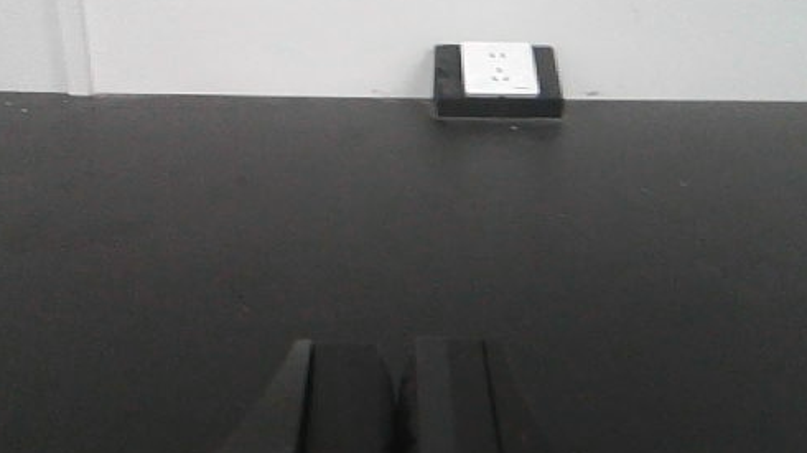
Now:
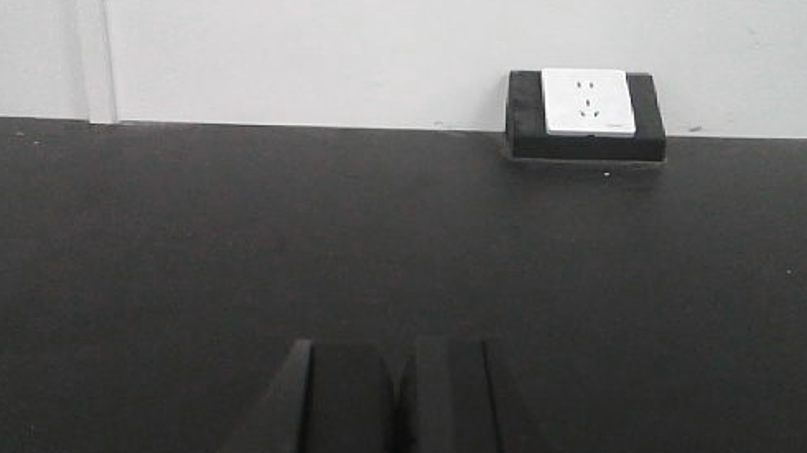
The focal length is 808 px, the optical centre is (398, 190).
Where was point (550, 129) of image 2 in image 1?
[468, 92]
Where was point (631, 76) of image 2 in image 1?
[536, 48]
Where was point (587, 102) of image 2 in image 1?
[498, 70]
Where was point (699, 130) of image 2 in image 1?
[595, 94]
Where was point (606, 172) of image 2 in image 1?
[515, 127]
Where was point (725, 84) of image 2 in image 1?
[615, 55]
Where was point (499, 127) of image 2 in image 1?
[428, 94]
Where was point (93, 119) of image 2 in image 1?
[71, 92]
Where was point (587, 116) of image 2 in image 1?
[498, 81]
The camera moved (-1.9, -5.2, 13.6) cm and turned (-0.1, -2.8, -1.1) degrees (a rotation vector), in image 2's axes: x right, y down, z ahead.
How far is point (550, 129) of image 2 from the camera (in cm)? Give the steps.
Same point in image 1: (468, 92)
Lens distortion: small
Without the rotation = (468, 92) rotated by (0.1, 2.8, 1.1) degrees = (510, 92)
Parallax in x = 510 - 550 = -40 px
Pixels from centre = 510 - 398 = 112 px
Depth = (focal length · move right - pixels from centre · move ahead) / parallax = (808 · (-1.9) - 112 · 13.6) / (-40) = (-1535.2 - 1523.2) / (-40) = -3058.4 / (-40) = 76.5 cm
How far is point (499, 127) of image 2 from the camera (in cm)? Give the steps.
Same point in image 1: (428, 94)
Lens distortion: small
Without the rotation = (428, 94) rotated by (0.1, 2.8, 1.1) degrees = (470, 93)
Parallax in y = 93 - 127 = -34 px
Pixels from centre = 93 - 190 = -97 px
Depth = (focal length · move down - pixels from centre · move ahead) / parallax = (808 · (-5.2) - (-97) · 13.6) / (-34) = (-4201.6 - (-1319.2)) / (-34) = -2882.4 / (-34) = 84.8 cm
